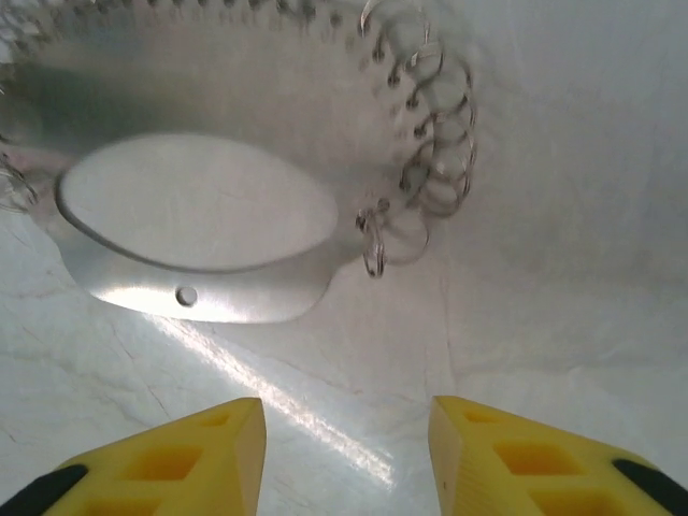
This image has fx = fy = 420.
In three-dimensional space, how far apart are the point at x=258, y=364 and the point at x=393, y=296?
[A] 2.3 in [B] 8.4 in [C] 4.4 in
A
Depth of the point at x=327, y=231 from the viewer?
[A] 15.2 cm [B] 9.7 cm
A
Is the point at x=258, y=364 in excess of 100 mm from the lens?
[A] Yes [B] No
A
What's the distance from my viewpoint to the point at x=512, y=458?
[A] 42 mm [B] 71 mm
B
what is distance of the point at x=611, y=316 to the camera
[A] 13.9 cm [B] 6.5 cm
A
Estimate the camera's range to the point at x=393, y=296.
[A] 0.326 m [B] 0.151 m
B
